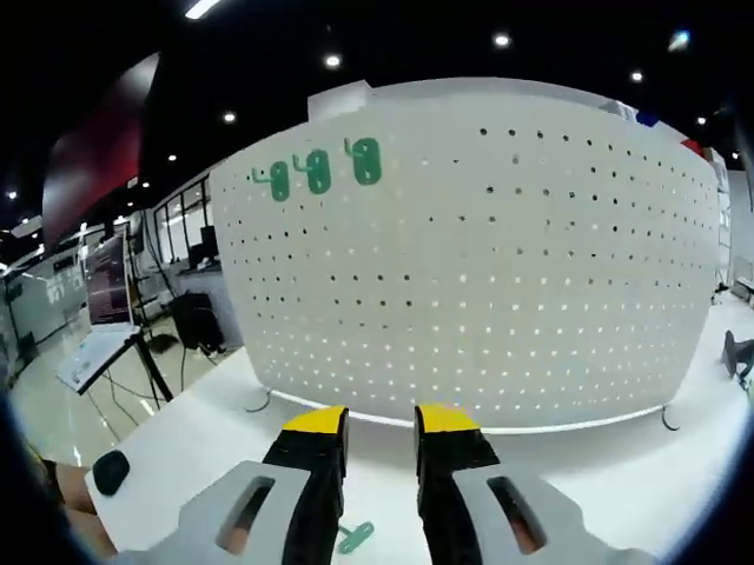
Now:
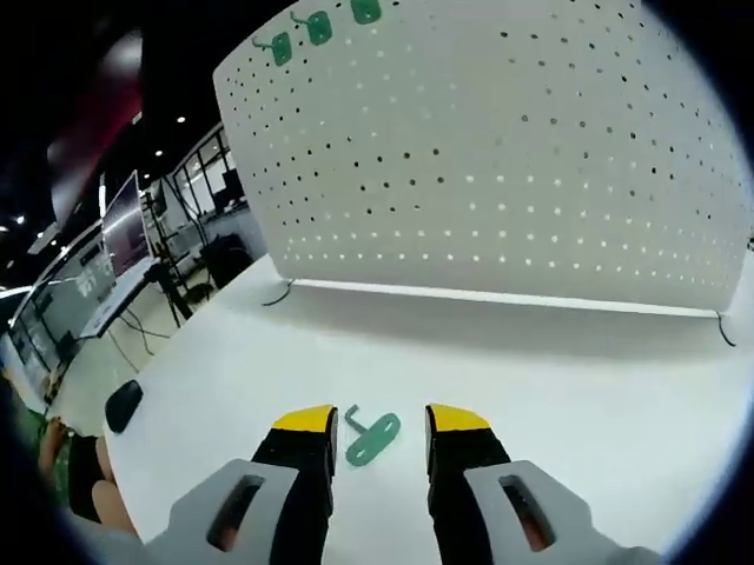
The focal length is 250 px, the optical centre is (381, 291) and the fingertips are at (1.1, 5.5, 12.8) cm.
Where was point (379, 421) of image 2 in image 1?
[360, 527]
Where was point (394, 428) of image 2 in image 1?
[369, 530]
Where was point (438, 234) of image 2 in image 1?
[404, 362]
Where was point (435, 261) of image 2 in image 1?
[399, 388]
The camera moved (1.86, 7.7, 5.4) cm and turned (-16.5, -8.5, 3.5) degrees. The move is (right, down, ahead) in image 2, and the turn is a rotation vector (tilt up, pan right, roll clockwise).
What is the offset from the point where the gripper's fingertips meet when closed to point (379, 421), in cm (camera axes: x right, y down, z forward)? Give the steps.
Same point in image 1: (360, 527)
Lens distortion: too large to triangulate
Estimated depth ≈ 14.1 cm
Right of the camera ≈ -0.1 cm
Down from the camera ≈ 8.2 cm
From the fingertips = (right, down, depth) − fingertips = (-0.1, 8.2, 14.1) − (1.1, 5.5, 12.8) = (-1.2, 2.7, 1.3) cm
Between the fingers? no
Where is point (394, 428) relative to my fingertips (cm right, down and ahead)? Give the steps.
Same point in image 1: (369, 530)
Lens distortion: too large to triangulate
Estimated depth ≈ 14.7 cm
Right of the camera ≈ 0.8 cm
Down from the camera ≈ 9.1 cm
From the fingertips = (right, down, depth) − fingertips = (0.8, 9.1, 14.7) − (1.1, 5.5, 12.8) = (-0.3, 3.6, 1.9) cm
Between the fingers? no
